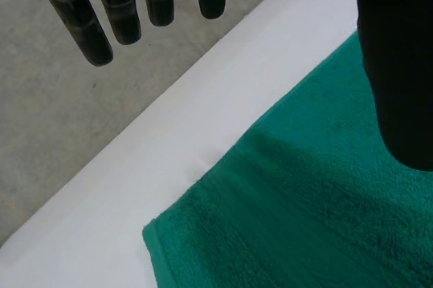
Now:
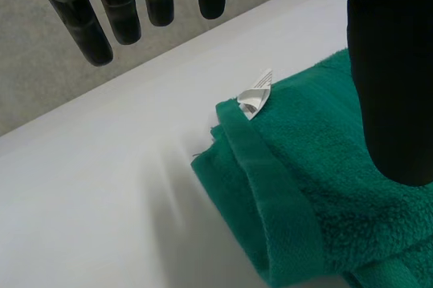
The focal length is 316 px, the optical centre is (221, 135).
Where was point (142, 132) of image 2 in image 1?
[190, 169]
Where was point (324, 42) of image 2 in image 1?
[343, 23]
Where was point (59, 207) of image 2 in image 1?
[134, 278]
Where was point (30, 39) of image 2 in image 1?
[31, 113]
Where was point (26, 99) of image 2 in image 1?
[40, 177]
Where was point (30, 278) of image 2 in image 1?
out of view
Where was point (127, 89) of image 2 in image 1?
[146, 134]
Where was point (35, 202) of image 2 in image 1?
[100, 281]
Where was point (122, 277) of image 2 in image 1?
out of view
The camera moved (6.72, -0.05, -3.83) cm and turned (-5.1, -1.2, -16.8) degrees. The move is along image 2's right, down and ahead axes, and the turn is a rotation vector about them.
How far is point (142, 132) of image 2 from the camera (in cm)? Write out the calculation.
Same point in image 1: (190, 169)
Lens distortion: small
Corrected for the turn = (190, 169) rotated by (5.1, 1.2, 16.8) degrees = (192, 132)
Shift in x = 192 - 142 = 50 px
Pixels from centre = 192 - 221 = -29 px
Depth = (focal length * move right - pixels from centre * move ahead) / shift = (316 * 6.72 - (-29) * (-3.83)) / 50 = (2123.52 - 111.07) / 50 = 2012.45 / 50 = 40.2 cm
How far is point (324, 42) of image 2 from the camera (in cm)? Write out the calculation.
Same point in image 1: (343, 23)
Lens distortion: small
Corrected for the turn = (343, 23) rotated by (5.1, 1.2, 16.8) degrees = (387, 33)
Shift in x = 387 - 324 = 63 px
Pixels from centre = 387 - 221 = 166 px
Depth = (focal length * move right - pixels from centre * move ahead) / shift = (316 * 6.72 - 166 * (-3.83)) / 63 = (2123.52 - (-635.78)) / 63 = 2759.3 / 63 = 43.8 cm
